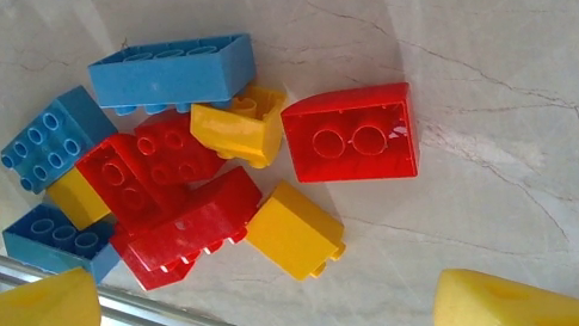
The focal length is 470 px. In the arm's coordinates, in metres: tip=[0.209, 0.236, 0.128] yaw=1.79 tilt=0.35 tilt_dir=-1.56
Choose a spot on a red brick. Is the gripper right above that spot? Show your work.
Red brick: at (349, 134)
Going straight down, the gripper lands at: (350, 119)
Error right in the picture: about -0.001 m
Error up in the picture: about -0.007 m
Picture right, in the arm's axes = (cos(yaw), sin(yaw)) = (cos(1.79), sin(1.79)) = (-0.217, 0.976)
Picture up, in the arm's axes = (-sin(yaw), cos(yaw)) = (-0.976, -0.217)
Move = error right * picture right + error up * picture up = -0.001 * (-0.217, 0.976) + (-0.007) * (-0.976, -0.217) = (0.007, 0.001) m
New position = tip + move = (0.209, 0.236) + (0.007, 0.001) = (0.216, 0.237) m
Distance to move = sqrt(0.007^2 + 0.001^2) = 0.007 m
Lined up (within 0.02 m)? 0.007 < 0.02, so yes
